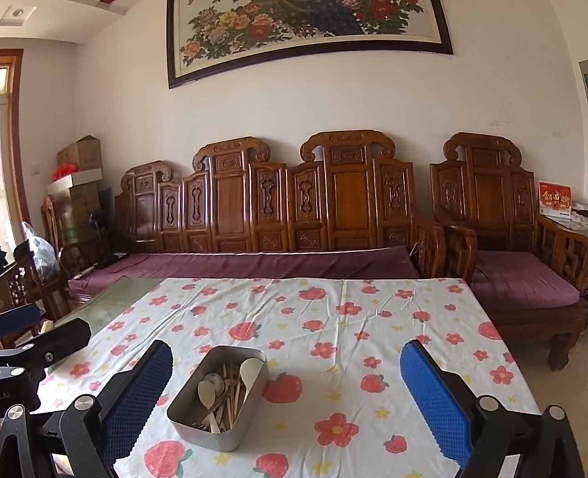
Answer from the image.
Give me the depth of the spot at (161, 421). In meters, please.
About 0.384 meters.
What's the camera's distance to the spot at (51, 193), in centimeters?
About 159.2 centimeters.
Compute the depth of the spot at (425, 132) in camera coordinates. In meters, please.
About 1.377 meters.
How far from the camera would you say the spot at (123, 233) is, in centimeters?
About 189.6 centimeters.
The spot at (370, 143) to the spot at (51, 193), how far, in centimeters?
About 231.7 centimeters.
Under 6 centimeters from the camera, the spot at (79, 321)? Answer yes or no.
No.
